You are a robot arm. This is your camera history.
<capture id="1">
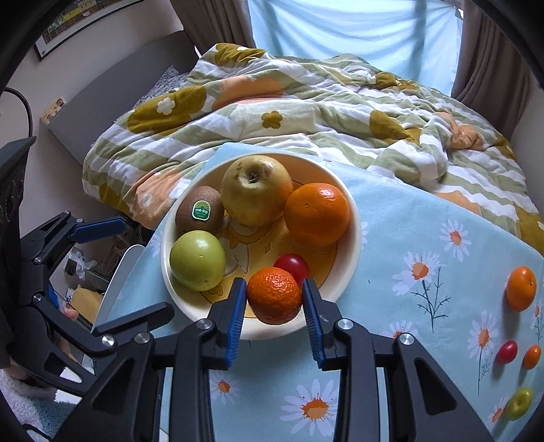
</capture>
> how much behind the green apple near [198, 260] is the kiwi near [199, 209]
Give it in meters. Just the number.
0.040
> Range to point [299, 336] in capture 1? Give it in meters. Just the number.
0.171
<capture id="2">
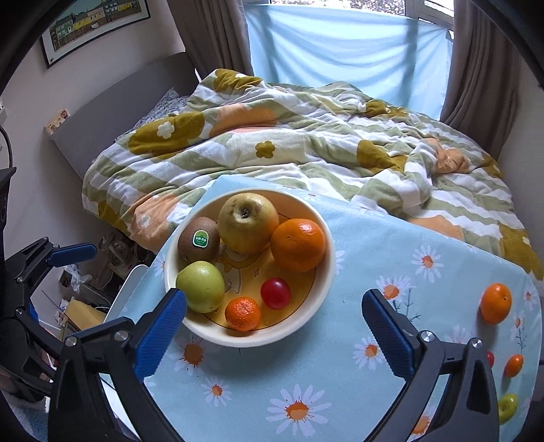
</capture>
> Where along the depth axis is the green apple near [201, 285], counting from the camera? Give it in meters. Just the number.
0.190
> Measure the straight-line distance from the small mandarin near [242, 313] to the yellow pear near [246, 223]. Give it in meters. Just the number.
0.092
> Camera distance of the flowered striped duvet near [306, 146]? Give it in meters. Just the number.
0.620
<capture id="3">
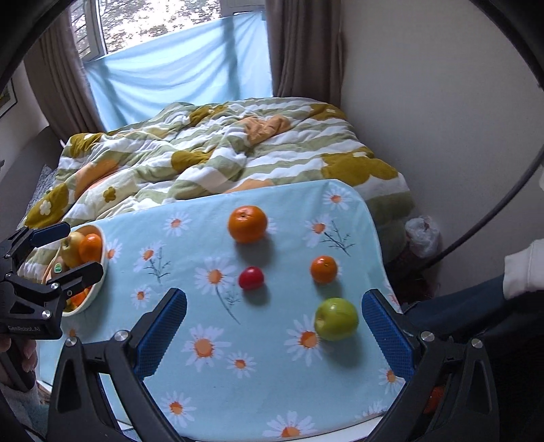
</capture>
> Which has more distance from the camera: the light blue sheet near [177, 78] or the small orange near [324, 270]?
light blue sheet
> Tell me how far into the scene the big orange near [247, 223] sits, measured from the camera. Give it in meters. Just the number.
0.285
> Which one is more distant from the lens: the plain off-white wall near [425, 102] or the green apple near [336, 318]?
plain off-white wall
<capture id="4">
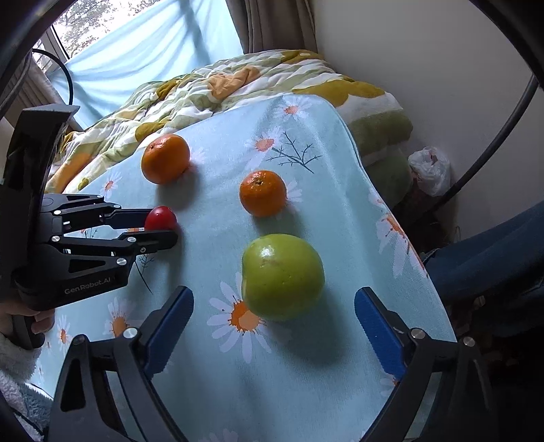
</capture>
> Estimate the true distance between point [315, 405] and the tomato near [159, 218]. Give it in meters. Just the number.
0.192
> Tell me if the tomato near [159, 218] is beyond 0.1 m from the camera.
Yes
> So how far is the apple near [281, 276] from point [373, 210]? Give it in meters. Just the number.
0.069
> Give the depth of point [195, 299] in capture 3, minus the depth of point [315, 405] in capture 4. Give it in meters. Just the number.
0.162
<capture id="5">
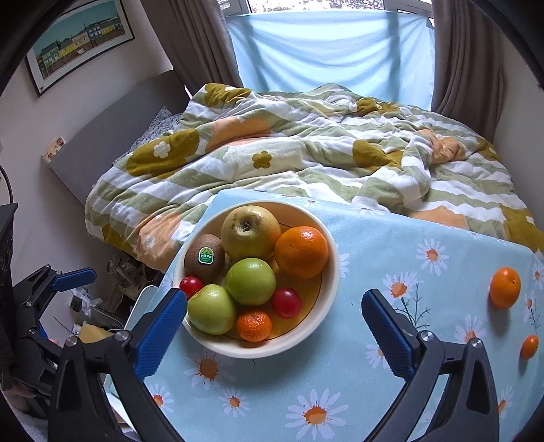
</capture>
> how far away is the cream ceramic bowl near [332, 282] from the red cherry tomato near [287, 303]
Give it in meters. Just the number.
0.049
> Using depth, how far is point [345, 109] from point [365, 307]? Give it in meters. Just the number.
0.966
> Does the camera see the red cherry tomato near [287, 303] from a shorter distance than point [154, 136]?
Yes
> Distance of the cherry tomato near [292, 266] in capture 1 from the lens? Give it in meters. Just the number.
0.170
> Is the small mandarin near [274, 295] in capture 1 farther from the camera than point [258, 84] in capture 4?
No
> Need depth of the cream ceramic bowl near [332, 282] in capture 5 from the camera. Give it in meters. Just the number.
0.200
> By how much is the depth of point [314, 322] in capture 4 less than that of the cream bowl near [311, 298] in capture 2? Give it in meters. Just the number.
0.071
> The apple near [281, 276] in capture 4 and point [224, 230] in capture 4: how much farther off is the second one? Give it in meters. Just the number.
0.072
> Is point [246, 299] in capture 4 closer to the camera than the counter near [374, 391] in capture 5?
Yes
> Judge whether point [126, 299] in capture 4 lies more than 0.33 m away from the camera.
No
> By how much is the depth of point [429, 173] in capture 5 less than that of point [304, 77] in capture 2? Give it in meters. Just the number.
0.572
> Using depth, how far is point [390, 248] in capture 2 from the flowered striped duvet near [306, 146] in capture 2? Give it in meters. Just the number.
0.481
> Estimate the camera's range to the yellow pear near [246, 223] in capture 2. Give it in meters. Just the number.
0.216
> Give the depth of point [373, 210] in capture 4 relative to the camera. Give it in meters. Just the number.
0.118
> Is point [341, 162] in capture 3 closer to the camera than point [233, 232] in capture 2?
No
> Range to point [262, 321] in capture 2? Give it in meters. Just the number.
0.208
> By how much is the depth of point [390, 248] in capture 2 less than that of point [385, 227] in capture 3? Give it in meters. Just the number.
0.296
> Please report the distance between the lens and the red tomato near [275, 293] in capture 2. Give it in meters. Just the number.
0.201
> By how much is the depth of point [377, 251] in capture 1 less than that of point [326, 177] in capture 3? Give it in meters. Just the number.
0.369
